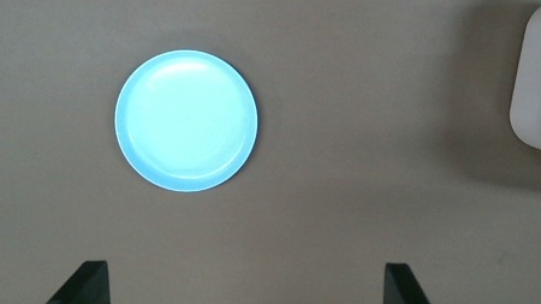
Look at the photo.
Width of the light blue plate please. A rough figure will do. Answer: ~185 millimeters
